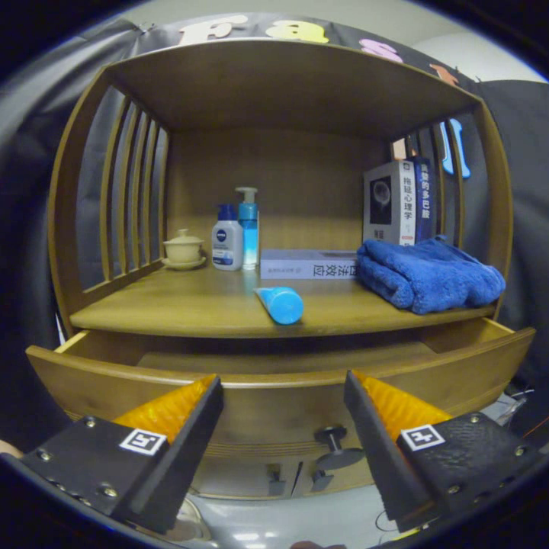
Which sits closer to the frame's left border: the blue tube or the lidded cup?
The lidded cup
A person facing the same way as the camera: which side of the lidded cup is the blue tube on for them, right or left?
Right
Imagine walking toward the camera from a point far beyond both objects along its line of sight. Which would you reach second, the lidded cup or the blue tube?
The blue tube
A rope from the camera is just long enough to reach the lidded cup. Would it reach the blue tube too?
Yes
